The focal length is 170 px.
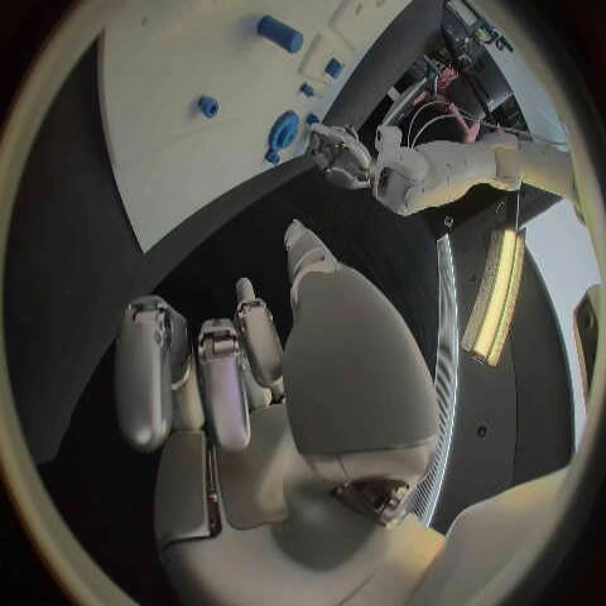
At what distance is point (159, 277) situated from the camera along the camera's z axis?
0.233 metres

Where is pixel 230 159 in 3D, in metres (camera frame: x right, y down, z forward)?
(-0.092, -0.157, 0.191)

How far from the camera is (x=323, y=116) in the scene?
288 millimetres

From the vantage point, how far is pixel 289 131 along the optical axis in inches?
8.69

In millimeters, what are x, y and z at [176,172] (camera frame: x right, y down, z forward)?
(-126, -108, 129)

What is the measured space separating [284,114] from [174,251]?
24.7 cm

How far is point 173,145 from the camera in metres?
0.103

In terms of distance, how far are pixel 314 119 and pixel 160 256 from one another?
1.075 ft

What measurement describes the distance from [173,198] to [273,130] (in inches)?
6.46

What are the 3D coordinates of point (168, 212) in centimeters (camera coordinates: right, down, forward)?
(-15.6, -8.7, 16.0)

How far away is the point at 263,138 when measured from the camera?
0.684 ft

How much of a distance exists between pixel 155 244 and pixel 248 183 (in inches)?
7.48

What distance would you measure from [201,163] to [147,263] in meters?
0.137

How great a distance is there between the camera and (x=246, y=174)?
253mm

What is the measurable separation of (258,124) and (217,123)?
0.073 metres

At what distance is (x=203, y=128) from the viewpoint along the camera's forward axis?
0.380 feet

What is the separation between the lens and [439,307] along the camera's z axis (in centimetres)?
154.0

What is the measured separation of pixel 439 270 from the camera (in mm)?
1817
